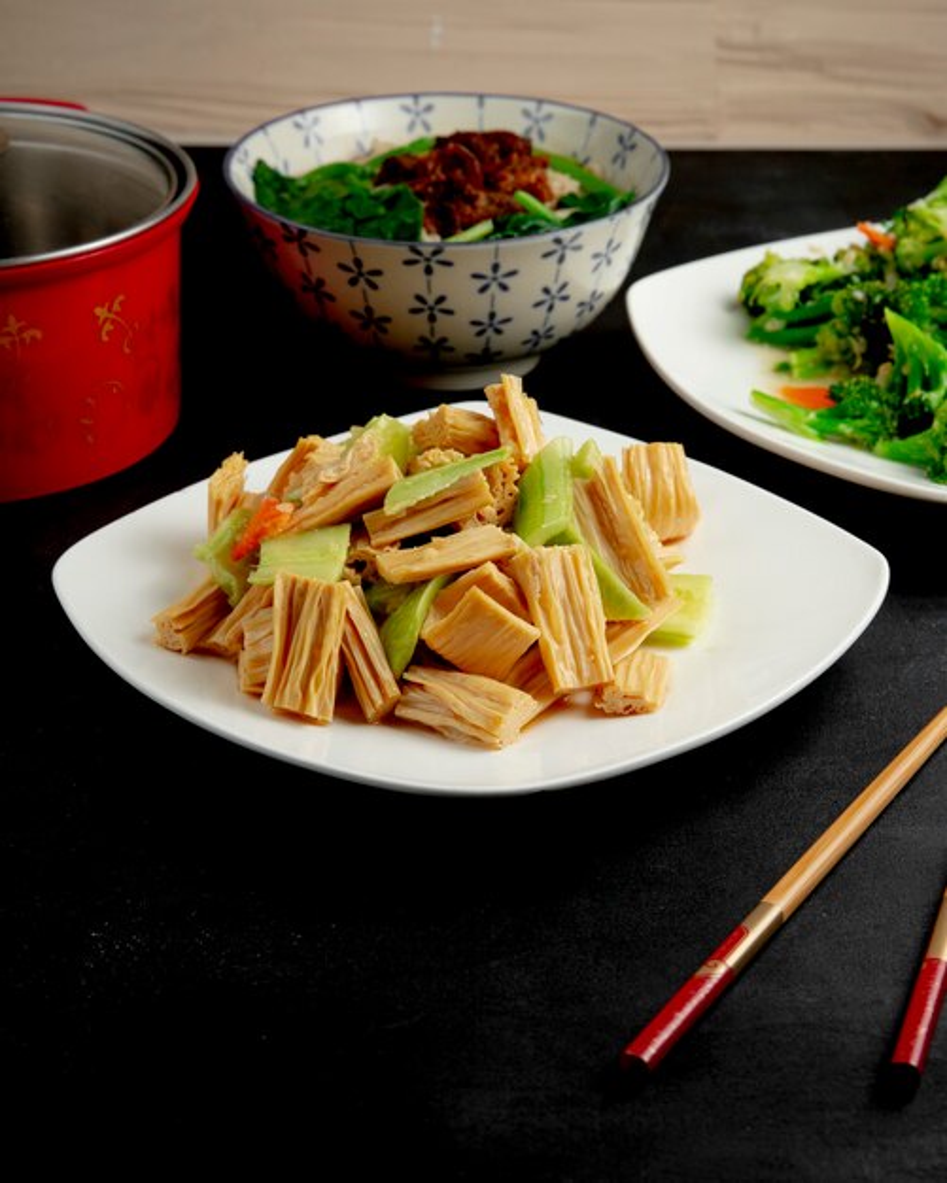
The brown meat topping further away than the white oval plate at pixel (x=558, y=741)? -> yes
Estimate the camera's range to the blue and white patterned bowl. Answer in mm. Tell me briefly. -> The depth is 810 millimetres.
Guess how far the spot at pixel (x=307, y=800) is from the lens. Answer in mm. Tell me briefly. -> About 661 millimetres from the camera.
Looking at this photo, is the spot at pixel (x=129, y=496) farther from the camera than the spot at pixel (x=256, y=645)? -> yes
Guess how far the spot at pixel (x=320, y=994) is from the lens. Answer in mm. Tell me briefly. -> About 608 millimetres.
